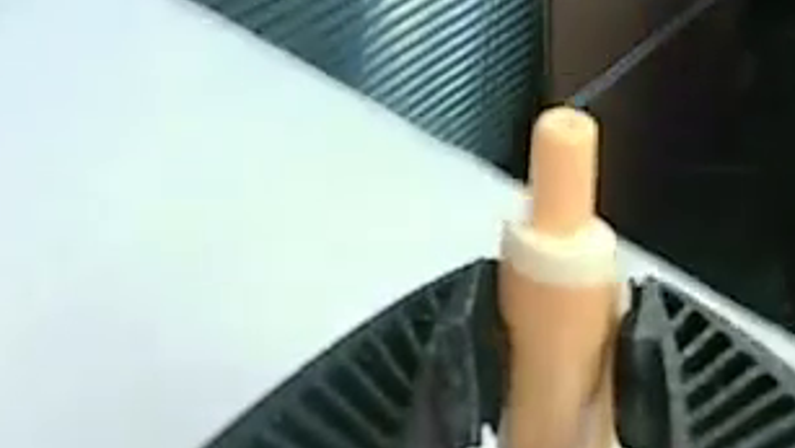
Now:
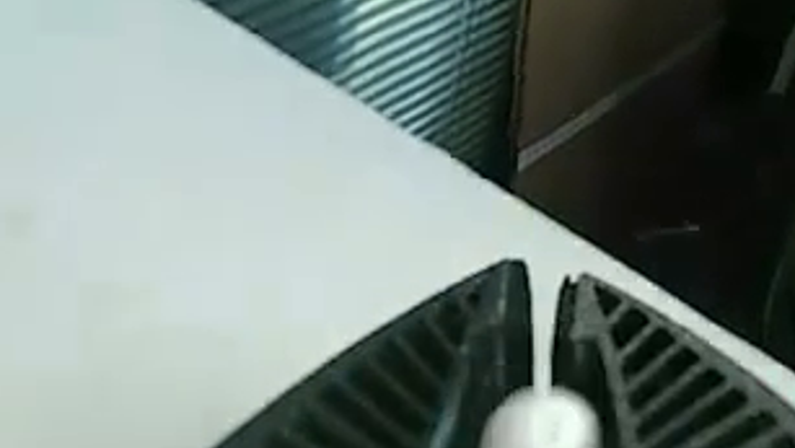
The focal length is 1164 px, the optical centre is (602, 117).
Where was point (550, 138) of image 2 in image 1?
[588, 89]
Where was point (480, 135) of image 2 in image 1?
[515, 91]
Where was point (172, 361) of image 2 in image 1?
[221, 390]
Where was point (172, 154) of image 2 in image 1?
[207, 179]
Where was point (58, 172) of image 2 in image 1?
[101, 206]
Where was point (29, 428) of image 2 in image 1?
out of view
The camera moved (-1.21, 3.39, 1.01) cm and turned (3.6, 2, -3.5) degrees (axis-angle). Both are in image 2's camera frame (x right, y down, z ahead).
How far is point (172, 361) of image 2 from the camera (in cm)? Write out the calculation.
Match in image 1: (221, 390)
Lens distortion: small
Without the rotation = (221, 390) rotated by (-3.6, -2, 3.5) degrees = (150, 446)
Disparity in y = 446 - 361 = 85 px
Pixels from centre = 446 - 117 = 329 px
Depth = (focal length * move down - pixels from centre * move ahead) / disparity = (1164 * 3.39 - 329 * 1.01) / 85 = (3945.96 - 332.29) / 85 = 3613.67 / 85 = 42.5 cm
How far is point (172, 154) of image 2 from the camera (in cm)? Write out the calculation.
Match in image 1: (207, 179)
Lens distortion: small
Without the rotation = (207, 179) rotated by (-3.6, -2, 3.5) degrees = (154, 228)
Disparity in y = 228 - 154 = 74 px
Pixels from centre = 228 - 117 = 111 px
Depth = (focal length * move down - pixels from centre * move ahead) / disparity = (1164 * 3.39 - 111 * 1.01) / 74 = (3945.96 - 112.11) / 74 = 3833.85 / 74 = 51.8 cm
